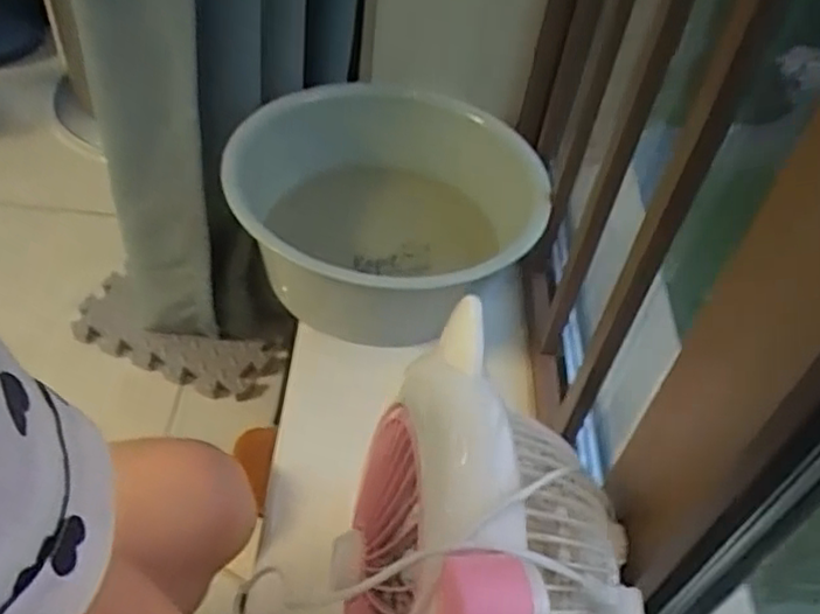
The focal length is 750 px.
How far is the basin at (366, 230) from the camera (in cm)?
72.3
